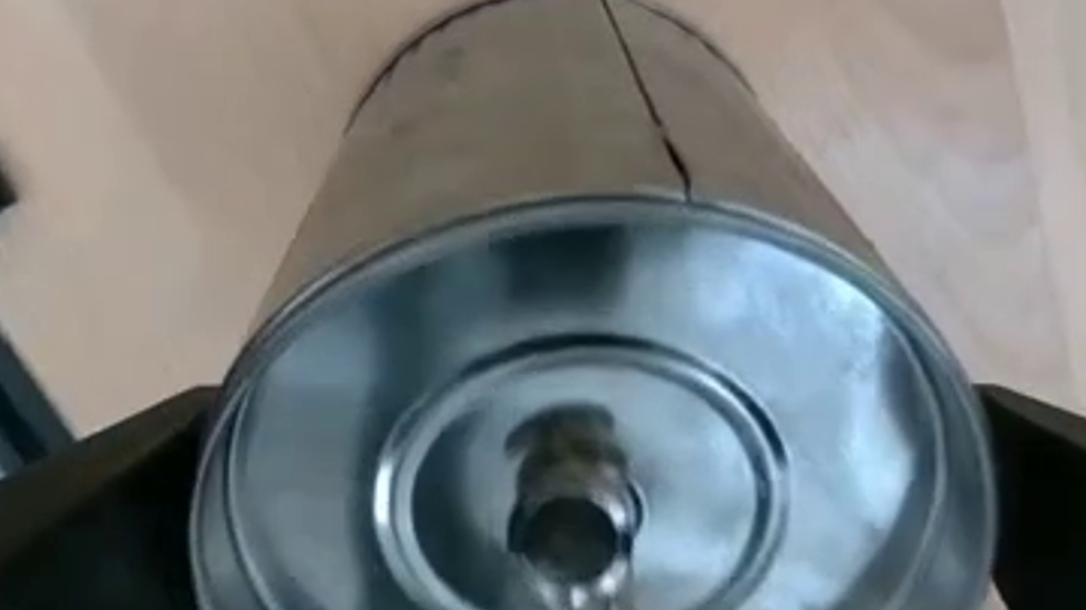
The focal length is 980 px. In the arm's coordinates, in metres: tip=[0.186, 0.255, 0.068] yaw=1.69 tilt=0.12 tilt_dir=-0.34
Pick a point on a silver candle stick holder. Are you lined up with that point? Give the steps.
Silver candle stick holder: pixel (577, 460)
Spot straight below the gripper: (590, 423)
Gap right in the image ≈ -0.002 m
Gap up in the image ≈ 0.010 m, ignoring height (the point only appears below the landing spot because of the viewpoint)
Image right, in the arm's axes = (cos(yaw), sin(yaw)) = (cos(1.69), sin(1.69)) = (-0.119, 0.993)
Image up, in the arm's axes = (-sin(yaw), cos(yaw)) = (-0.993, -0.119)
Move = gap right × image right + gap up × image up = -0.002 × (-0.119, 0.993) + 0.010 × (-0.993, -0.119) = (-0.010, -0.003) m
Goal = tip + move = (0.186, 0.255) + (-0.010, -0.003) = (0.176, 0.252) m
Length of the move = √((-0.010)² + (-0.003)²) = 0.010 m
Lined up (within 0.02 m)? 0.010 < 0.02, so yes
